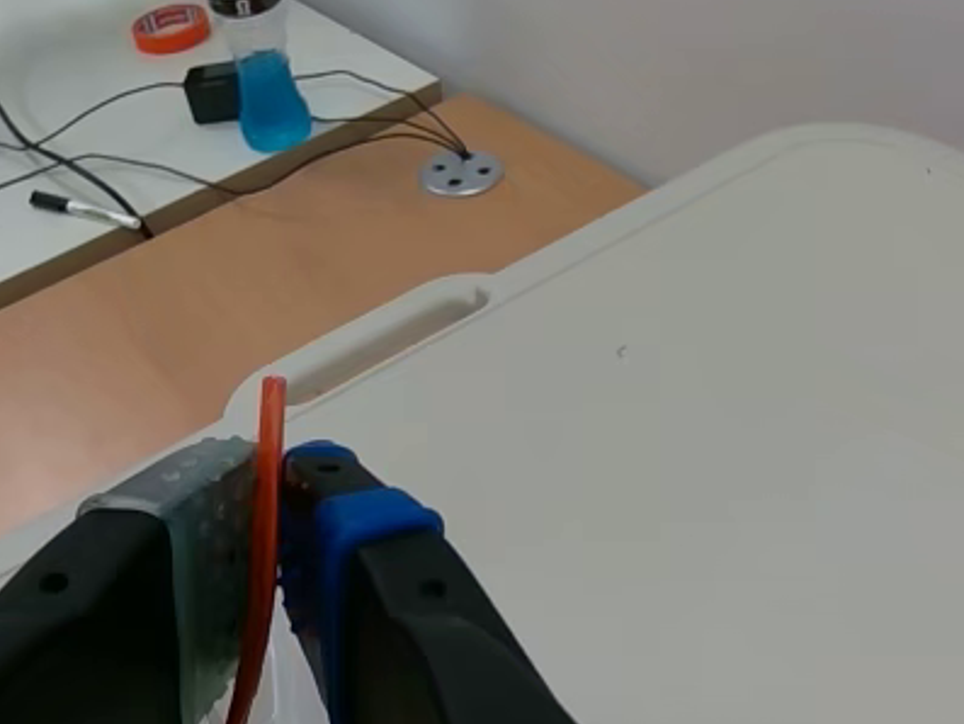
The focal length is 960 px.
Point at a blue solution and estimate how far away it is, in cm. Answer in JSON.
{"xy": [278, 120], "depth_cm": 91.6}
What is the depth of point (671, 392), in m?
0.361
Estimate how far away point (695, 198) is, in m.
0.434
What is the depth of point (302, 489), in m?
0.114
